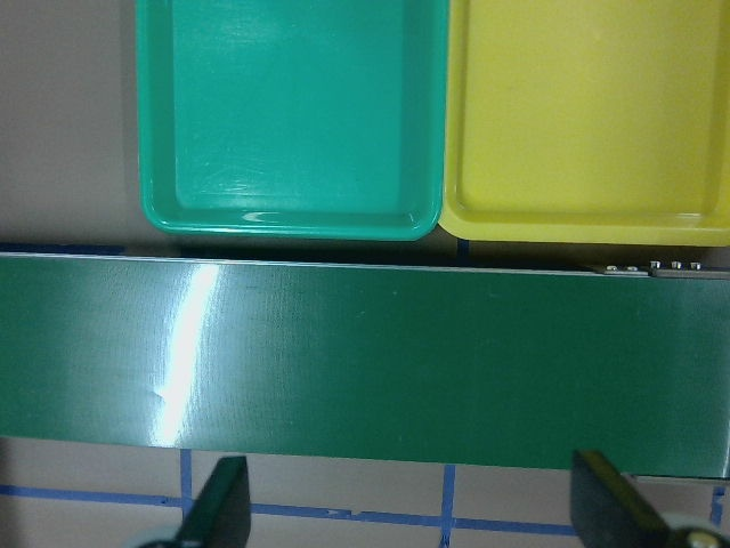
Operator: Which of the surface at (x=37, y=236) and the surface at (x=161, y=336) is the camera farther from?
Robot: the surface at (x=37, y=236)
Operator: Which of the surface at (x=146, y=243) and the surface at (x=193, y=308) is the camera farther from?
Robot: the surface at (x=146, y=243)
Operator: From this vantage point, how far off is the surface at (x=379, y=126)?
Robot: 44.3 cm
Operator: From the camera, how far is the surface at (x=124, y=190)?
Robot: 46.8 cm
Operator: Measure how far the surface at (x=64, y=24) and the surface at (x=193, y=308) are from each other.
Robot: 27.6 cm
